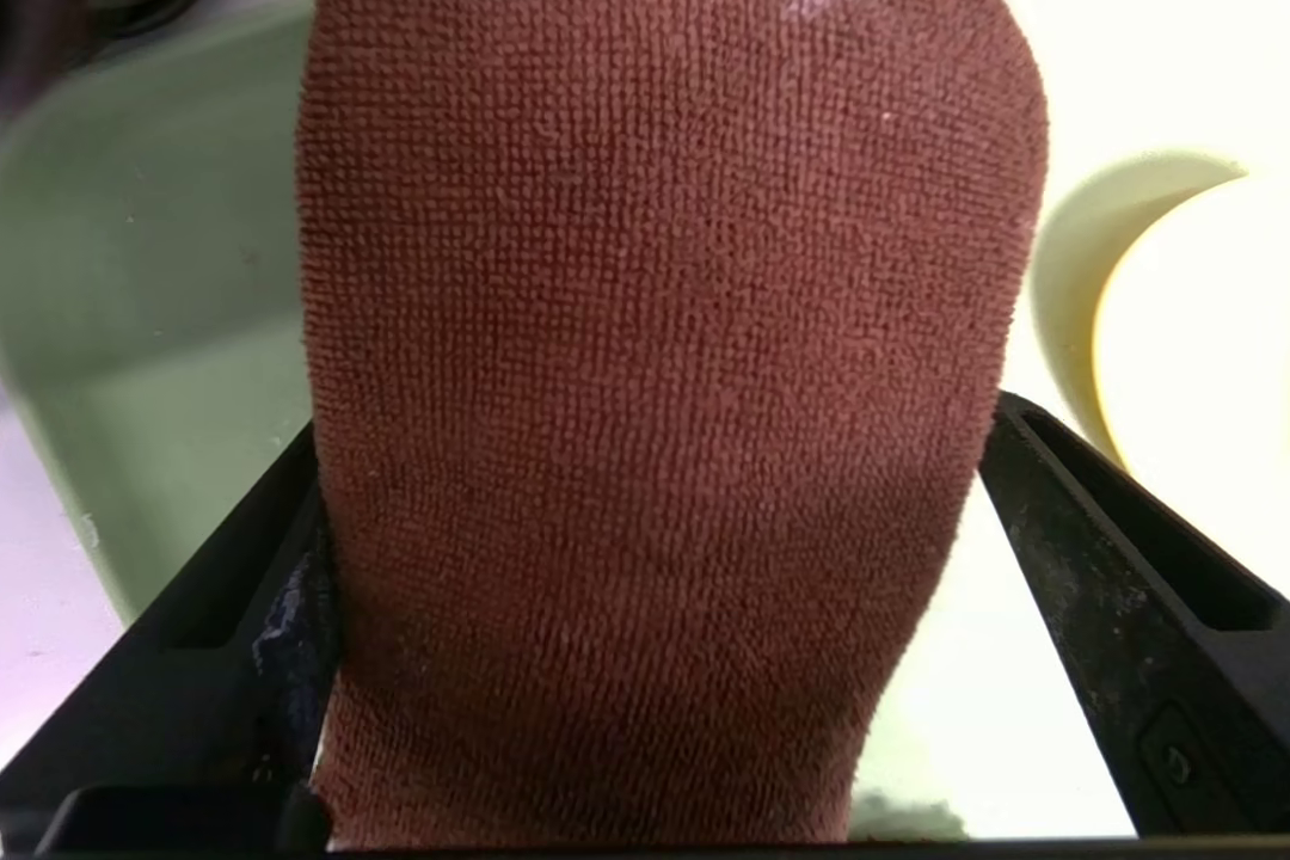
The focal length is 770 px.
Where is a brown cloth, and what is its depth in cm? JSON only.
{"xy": [658, 357], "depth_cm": 7.2}
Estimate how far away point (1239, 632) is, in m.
0.074
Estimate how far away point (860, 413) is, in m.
0.077
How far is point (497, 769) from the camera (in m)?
0.085
